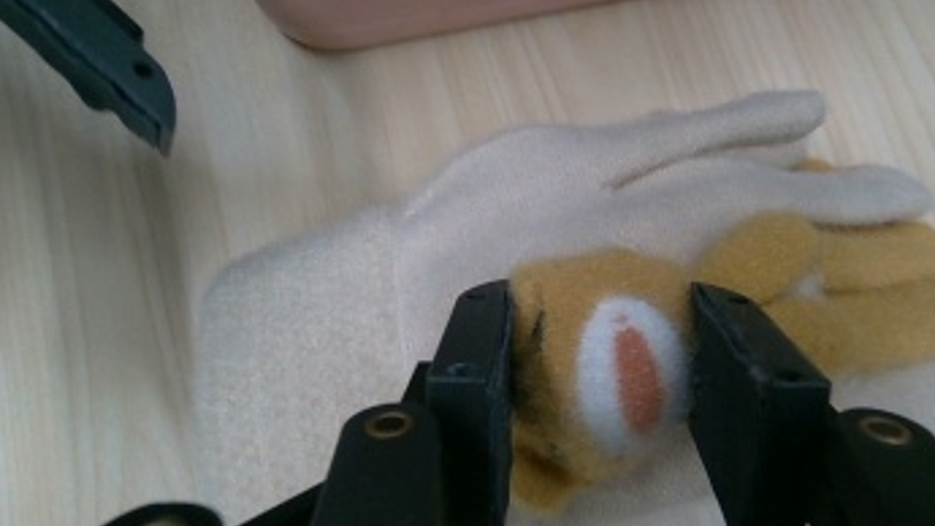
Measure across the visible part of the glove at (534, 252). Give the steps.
Actual size ≈ 13.9 cm
Edge pixels: (196, 405), (817, 126)
Apparent size = √((817 − 196)² + (405 − 126)²) = 681 px
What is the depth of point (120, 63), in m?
0.108
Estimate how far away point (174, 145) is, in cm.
19.2
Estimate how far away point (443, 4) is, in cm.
18.8
